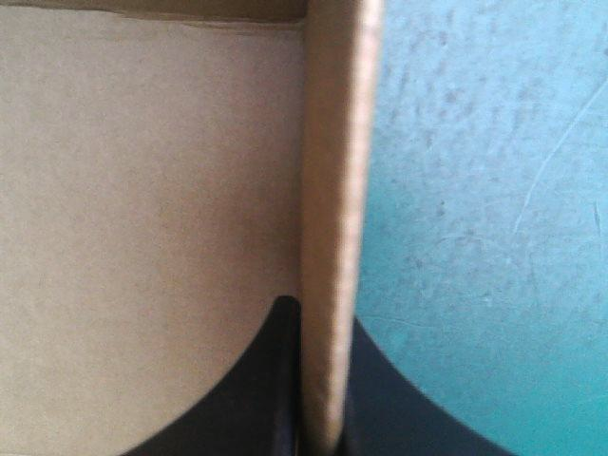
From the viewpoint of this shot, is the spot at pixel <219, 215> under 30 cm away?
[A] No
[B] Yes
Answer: B
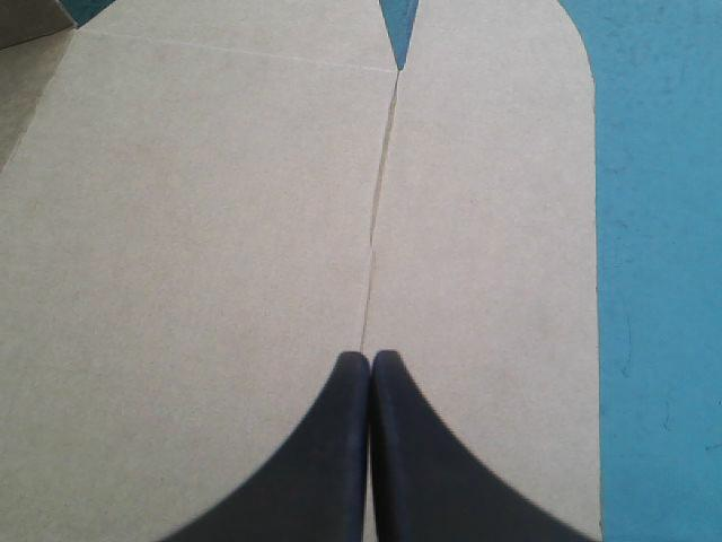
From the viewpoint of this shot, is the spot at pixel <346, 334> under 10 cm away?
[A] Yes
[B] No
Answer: B
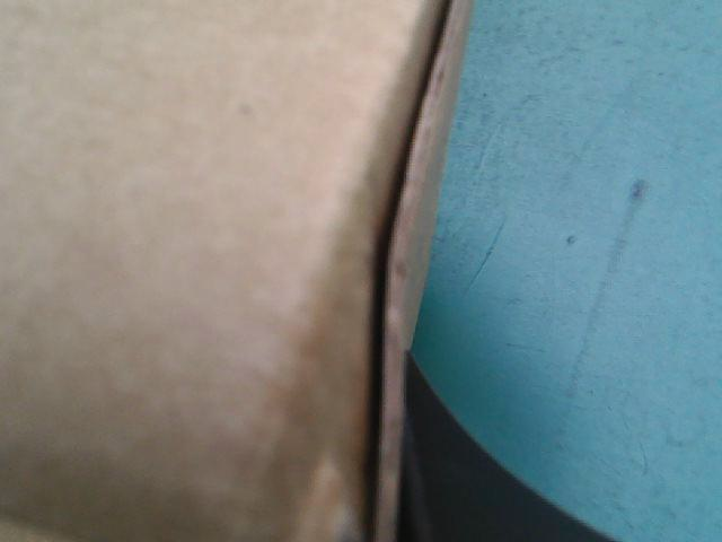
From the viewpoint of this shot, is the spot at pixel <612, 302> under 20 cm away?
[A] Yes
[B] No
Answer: B
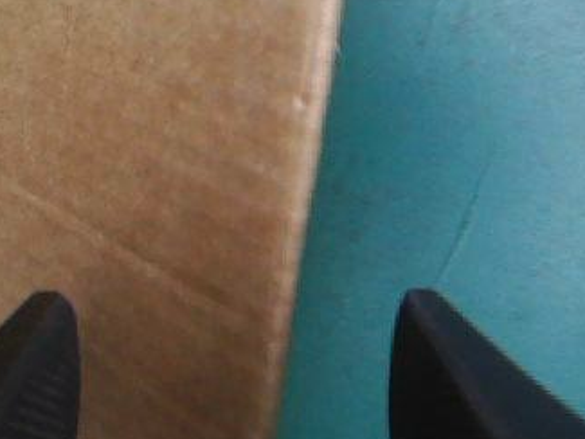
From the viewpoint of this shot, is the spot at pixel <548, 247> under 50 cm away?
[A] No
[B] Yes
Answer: B
